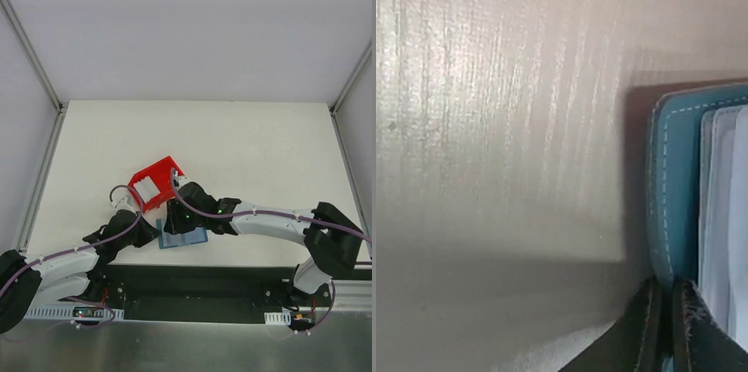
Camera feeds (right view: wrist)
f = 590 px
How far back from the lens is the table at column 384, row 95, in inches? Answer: 3.8 inches
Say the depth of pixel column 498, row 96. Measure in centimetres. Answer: 10.5 centimetres
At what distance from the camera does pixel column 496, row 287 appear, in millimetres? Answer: 115 millimetres
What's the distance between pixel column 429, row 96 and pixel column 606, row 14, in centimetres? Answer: 3.6 centimetres
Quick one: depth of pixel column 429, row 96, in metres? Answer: 0.100 metres
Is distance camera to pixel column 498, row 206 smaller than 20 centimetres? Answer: yes
